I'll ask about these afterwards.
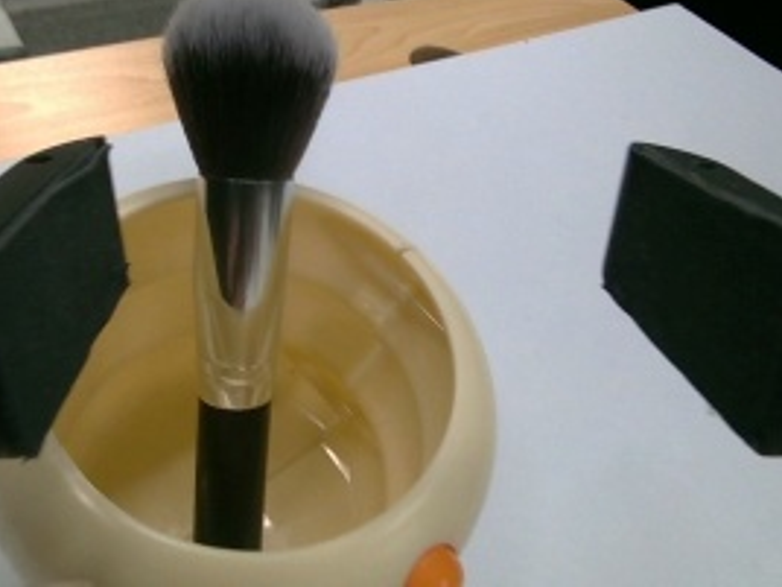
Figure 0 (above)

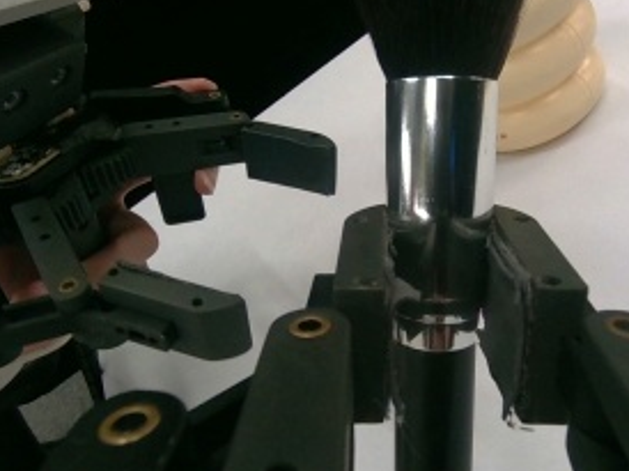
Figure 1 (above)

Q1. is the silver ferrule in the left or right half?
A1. right

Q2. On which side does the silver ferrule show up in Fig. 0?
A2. left

